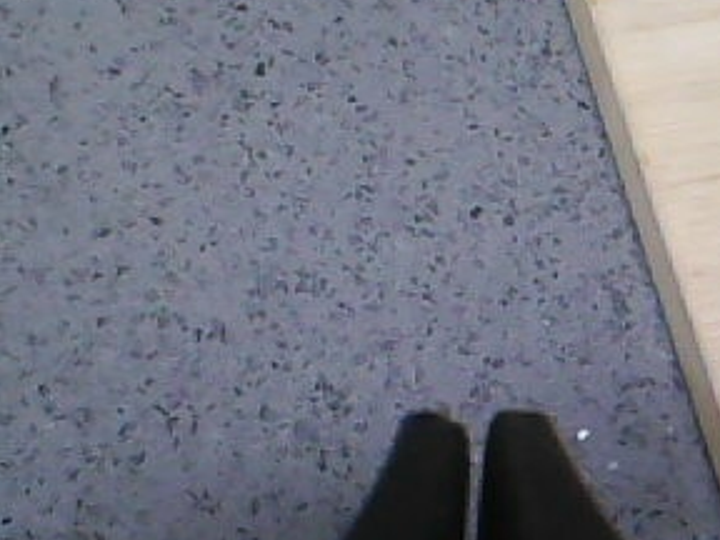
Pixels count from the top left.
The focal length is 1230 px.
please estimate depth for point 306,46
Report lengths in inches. 11.5 inches
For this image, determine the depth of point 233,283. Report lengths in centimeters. 27.0 centimeters
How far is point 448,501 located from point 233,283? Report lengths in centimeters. 17.6 centimeters
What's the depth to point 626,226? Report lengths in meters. 0.275 meters
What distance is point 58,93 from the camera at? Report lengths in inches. 11.3 inches
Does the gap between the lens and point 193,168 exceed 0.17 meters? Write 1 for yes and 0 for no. 1
